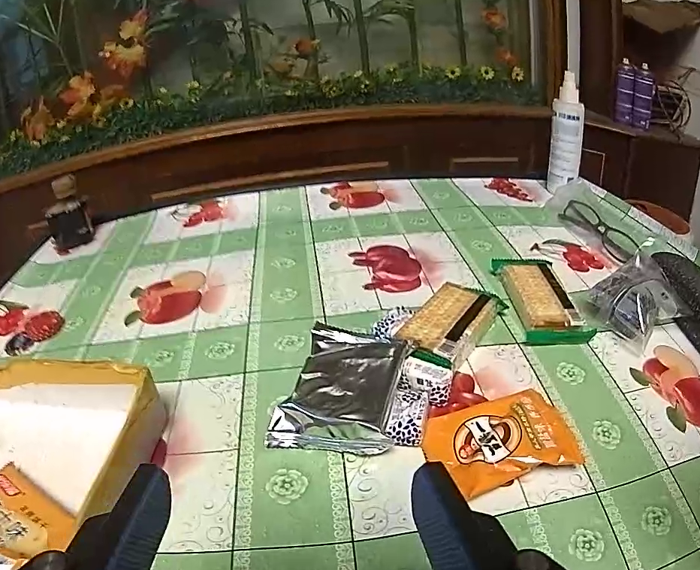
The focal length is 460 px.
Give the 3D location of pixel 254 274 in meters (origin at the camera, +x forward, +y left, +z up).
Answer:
(0.431, 0.089, 0.010)

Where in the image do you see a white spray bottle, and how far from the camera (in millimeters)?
[567, 134], 551 millimeters

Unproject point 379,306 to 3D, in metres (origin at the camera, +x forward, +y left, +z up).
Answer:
(0.379, -0.024, -0.017)

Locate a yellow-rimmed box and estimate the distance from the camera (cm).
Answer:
[53, 375], 26.2 cm

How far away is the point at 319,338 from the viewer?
30.2 centimetres

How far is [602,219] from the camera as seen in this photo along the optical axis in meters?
0.471

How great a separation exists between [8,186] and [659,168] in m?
1.997

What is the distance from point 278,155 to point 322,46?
1.139ft

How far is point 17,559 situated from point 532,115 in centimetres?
147.4

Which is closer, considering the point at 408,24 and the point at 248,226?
the point at 248,226

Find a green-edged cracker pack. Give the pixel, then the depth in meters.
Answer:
(538,296), 0.352 meters

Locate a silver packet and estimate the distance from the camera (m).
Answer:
(346, 394), 0.258 m

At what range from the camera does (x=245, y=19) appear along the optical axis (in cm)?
110.2

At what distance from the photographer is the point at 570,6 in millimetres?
1220

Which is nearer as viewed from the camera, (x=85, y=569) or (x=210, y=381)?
(x=85, y=569)

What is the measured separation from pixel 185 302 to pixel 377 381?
215 mm

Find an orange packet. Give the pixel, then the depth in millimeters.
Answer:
(500, 443), 234 millimeters

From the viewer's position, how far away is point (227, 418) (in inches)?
10.86

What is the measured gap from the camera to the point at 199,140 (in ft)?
3.794

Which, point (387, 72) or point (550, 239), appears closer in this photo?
point (550, 239)

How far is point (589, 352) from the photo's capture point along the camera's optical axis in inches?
12.61

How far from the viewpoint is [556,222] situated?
52.0cm

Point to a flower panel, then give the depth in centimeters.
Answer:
(237,7), 107.6 centimeters
